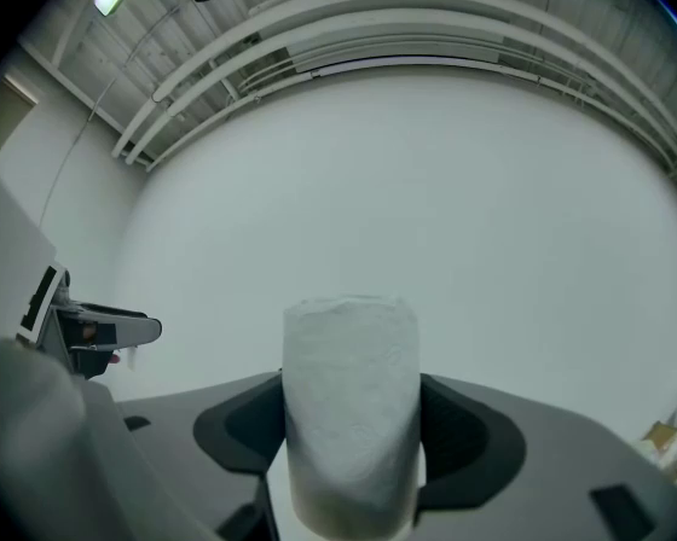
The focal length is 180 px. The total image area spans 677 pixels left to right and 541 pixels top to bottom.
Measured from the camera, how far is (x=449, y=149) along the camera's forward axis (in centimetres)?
44.8

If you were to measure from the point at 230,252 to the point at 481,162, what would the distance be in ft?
2.70

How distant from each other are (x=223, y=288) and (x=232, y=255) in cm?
10.7

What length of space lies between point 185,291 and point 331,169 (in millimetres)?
672

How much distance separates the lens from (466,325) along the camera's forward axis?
307 millimetres

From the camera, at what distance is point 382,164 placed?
19.01 inches

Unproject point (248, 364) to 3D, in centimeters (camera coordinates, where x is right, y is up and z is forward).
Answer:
(-24.0, -24.2, 42.1)

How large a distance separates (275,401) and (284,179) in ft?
2.16

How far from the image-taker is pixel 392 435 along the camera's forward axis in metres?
0.06

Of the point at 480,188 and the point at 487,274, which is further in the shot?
the point at 480,188

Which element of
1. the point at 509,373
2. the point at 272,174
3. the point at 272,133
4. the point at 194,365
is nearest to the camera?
the point at 509,373

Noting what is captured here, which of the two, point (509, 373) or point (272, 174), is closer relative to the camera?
point (509, 373)

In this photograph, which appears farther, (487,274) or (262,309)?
(262,309)

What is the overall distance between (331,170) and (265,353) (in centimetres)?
55.0

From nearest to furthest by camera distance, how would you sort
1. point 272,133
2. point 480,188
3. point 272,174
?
1. point 480,188
2. point 272,174
3. point 272,133

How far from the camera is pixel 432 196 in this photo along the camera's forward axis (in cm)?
40.6

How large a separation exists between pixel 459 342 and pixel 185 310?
2.732 ft

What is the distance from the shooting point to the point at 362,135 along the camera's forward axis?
1.855ft

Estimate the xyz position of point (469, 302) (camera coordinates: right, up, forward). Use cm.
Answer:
(26.7, -6.3, 31.6)

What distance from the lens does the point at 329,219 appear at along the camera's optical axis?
0.47 metres

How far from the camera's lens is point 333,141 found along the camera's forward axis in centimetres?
59.6

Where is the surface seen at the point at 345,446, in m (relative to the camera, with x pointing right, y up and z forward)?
(0.002, -0.072, 0.056)

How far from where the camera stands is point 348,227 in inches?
17.48
